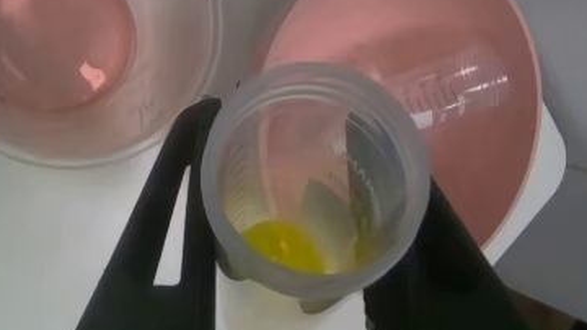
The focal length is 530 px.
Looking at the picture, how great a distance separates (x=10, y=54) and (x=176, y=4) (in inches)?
3.05

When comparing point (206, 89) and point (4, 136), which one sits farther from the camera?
point (206, 89)

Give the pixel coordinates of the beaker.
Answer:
(56, 8)

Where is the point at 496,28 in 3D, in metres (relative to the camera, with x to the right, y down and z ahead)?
(0.094, -0.064, 0.255)

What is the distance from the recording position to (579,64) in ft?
1.10

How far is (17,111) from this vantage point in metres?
0.22

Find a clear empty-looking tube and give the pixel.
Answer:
[437, 82]

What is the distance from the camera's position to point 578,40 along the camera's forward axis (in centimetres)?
32.0

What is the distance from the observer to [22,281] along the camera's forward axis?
9.05 inches

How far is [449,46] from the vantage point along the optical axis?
0.27 metres

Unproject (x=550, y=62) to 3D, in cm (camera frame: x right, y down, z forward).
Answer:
(16.1, -6.5, 34.9)

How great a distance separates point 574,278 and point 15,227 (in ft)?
1.83

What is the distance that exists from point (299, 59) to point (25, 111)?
0.13m

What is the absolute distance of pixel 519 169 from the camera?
26.6 centimetres

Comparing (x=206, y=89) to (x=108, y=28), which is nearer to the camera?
(x=108, y=28)

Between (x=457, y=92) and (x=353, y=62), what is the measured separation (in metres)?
0.05

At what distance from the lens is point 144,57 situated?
239 mm

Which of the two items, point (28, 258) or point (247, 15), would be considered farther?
point (247, 15)

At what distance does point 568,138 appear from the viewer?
39.6cm
